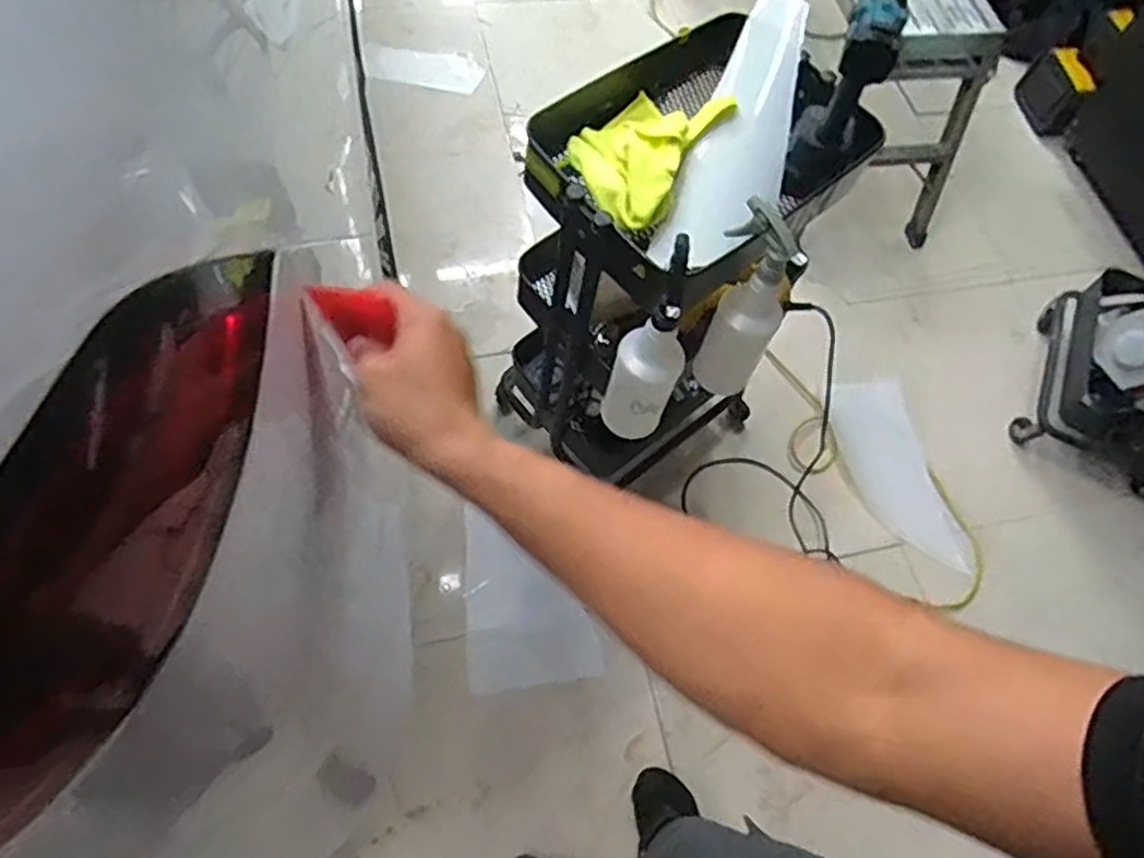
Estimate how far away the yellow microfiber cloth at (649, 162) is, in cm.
96.7
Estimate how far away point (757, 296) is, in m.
0.903
